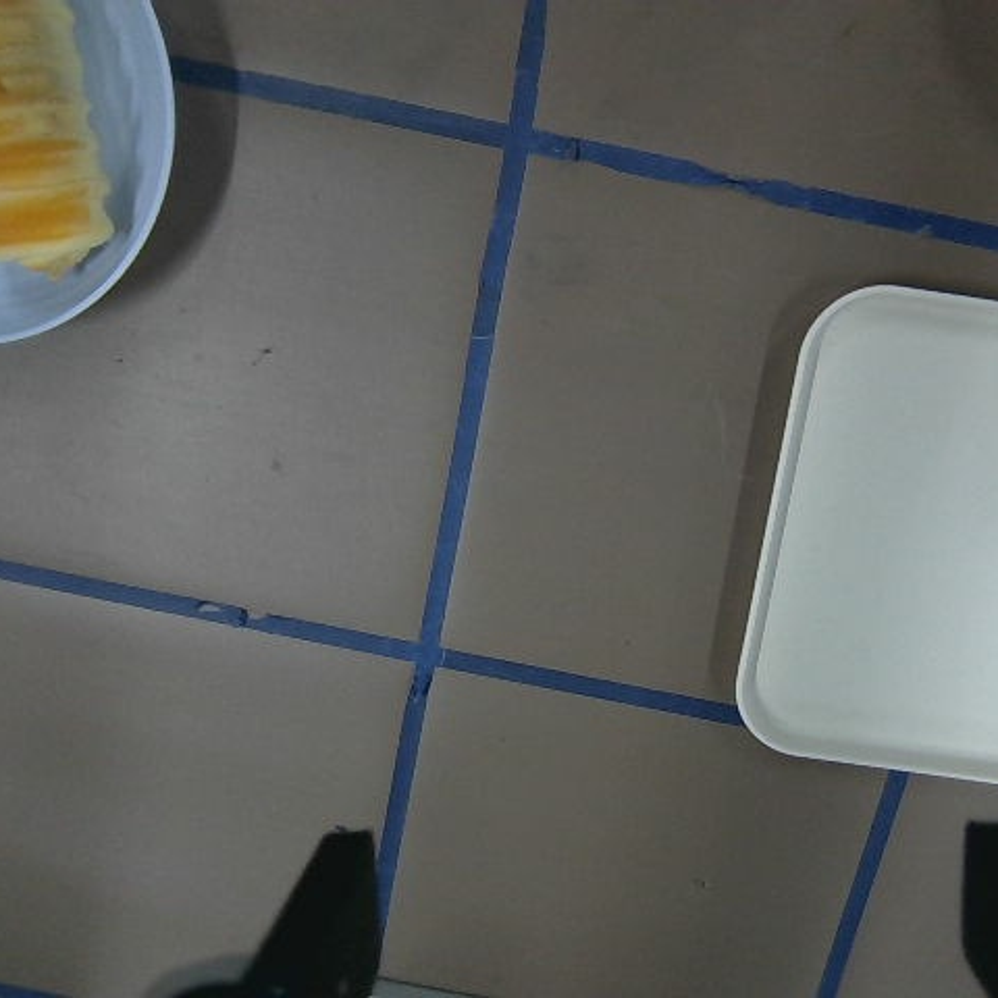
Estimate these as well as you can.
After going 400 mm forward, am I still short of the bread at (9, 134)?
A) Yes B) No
B
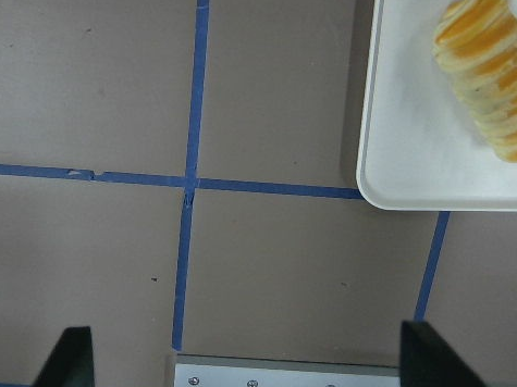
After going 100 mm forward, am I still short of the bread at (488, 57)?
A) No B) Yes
B
